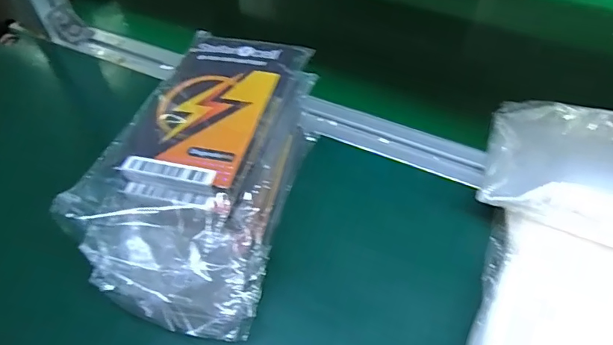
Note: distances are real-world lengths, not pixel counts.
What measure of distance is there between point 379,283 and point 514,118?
0.186 meters

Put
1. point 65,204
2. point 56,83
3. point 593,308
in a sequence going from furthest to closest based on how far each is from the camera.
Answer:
point 56,83
point 593,308
point 65,204

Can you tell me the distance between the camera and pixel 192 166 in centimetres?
29.4

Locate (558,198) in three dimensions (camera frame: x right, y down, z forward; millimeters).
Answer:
(179, 18, 345)

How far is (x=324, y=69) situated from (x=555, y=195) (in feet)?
2.660

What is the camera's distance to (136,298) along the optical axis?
0.340 m

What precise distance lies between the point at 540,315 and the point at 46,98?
63.9 cm

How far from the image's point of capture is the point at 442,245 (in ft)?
1.196

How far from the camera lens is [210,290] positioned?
30.4 cm

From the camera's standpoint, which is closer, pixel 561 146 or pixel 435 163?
pixel 561 146

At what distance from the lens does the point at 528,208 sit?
348mm

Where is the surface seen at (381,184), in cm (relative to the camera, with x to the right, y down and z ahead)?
(6.0, 1.0, 38.6)

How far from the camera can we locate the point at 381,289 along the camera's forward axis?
1.151 feet

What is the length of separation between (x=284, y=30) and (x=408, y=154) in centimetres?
65.8

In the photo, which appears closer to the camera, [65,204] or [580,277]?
[65,204]

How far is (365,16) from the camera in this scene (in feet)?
3.436

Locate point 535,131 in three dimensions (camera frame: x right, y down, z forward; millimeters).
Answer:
(186, -34, 395)

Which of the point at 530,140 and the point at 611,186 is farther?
the point at 530,140

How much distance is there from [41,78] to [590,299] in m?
0.660

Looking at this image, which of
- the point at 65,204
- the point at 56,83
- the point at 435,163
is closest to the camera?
the point at 65,204

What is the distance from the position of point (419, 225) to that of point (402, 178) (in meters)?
0.040

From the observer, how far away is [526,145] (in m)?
0.388

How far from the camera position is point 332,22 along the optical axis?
41.41 inches
